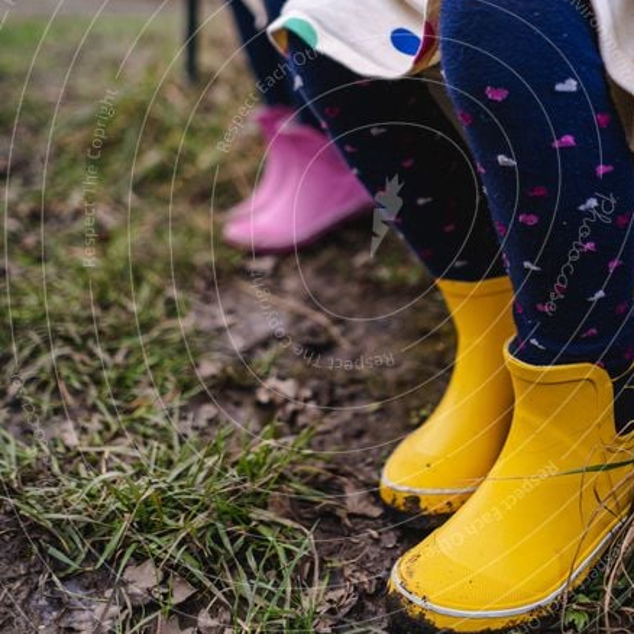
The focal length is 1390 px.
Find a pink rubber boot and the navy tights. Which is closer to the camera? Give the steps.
Pink rubber boot: at (298, 194), depth ~ 120.8 cm
Navy tights: at (508, 155), depth ~ 71.1 cm
Compare the depths: 71.1 < 120.8
Closer to the camera: navy tights
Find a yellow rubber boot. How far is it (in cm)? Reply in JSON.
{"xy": [531, 507], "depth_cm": 75.0}
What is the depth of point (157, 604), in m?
0.763
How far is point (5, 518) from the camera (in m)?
0.807
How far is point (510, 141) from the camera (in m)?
0.707
